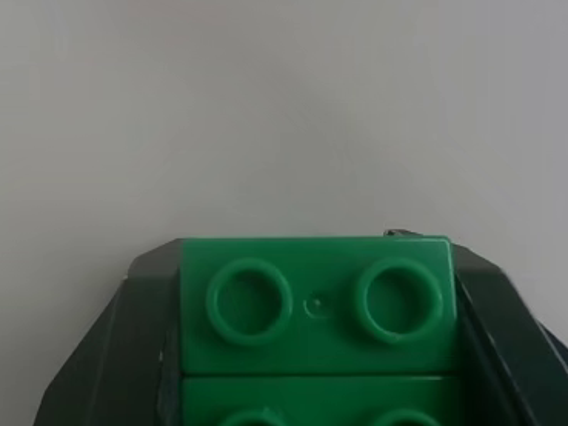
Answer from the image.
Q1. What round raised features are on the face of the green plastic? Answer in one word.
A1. Studs

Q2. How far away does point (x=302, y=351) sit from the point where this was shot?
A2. Estimated at 0.074m.

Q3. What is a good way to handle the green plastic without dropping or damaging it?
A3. Press evenly on its flat sides with a firm but moderate force.

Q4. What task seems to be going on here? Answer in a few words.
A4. Gripping green toy bricks

